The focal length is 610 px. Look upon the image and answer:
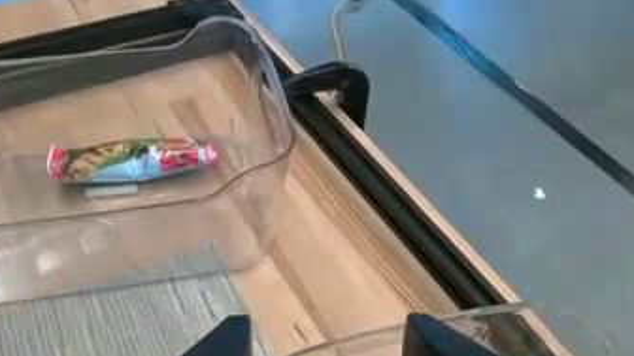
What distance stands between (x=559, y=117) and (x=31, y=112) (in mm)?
1844

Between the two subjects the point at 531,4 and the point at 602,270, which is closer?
the point at 602,270

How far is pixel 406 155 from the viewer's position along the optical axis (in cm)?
184.9

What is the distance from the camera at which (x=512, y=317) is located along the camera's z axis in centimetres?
40.1

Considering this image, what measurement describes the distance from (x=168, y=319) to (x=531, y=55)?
2.17m

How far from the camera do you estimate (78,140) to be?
1.686ft

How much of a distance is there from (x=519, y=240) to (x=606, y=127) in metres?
0.64

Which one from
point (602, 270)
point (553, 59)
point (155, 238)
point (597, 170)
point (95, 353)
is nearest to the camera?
point (95, 353)

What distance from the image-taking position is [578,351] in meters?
0.42

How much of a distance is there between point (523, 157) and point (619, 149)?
0.32 m

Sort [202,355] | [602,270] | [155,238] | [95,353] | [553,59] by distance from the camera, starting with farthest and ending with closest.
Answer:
[553,59] > [602,270] > [155,238] > [95,353] > [202,355]

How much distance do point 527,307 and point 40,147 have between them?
0.40 meters

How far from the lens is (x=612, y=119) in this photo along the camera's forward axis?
2.08 m

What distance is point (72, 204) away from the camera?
0.46m

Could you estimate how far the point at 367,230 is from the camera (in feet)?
1.56

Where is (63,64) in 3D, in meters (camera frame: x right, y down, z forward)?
(-0.230, -0.102, 0.548)

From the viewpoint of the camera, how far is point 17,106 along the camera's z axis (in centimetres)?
53.5

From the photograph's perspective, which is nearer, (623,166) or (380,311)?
(380,311)

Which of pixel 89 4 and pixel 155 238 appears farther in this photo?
pixel 89 4

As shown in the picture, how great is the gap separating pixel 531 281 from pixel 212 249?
128.4cm

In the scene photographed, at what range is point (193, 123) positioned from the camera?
1.785 ft

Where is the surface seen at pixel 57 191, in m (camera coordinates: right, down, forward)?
(-0.204, 0.010, 0.468)

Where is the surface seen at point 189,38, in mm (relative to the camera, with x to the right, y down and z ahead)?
(-125, -135, 604)
